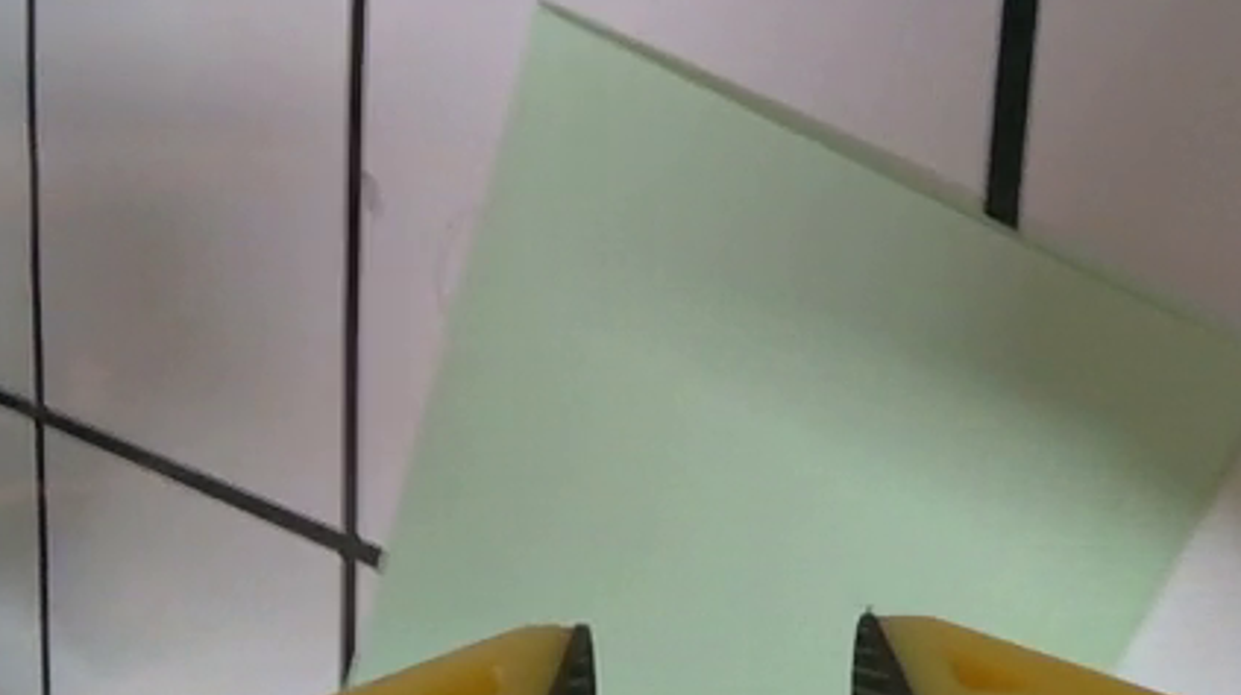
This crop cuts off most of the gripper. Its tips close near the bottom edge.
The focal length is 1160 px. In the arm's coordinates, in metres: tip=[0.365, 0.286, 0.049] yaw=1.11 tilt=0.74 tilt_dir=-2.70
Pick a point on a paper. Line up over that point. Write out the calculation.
Paper: pixel (764, 394)
Spot straight below the gripper: (930, 560)
Offset right in the picture: about -0.021 m
Offset up in the picture: about 0.017 m
Picture right, in the arm's axes = (cos(yaw), sin(yaw)) = (cos(1.11), sin(1.11)) = (0.445, 0.896)
Picture up, in the arm's axes = (-sin(yaw), cos(yaw)) = (-0.896, 0.445)
Move = offset right * picture right + offset up * picture up = -0.021 * (0.445, 0.896) + 0.017 * (-0.896, 0.445) = (-0.025, -0.011) m
Target = tip + move = (0.365, 0.286) + (-0.025, -0.011) = (0.340, 0.275) m
Length of the move = sqrt((-0.025)^2 + (-0.011)^2) = 0.027 m
Already lined up (within 0.02 m)? 0.027 >= 0.02, so no
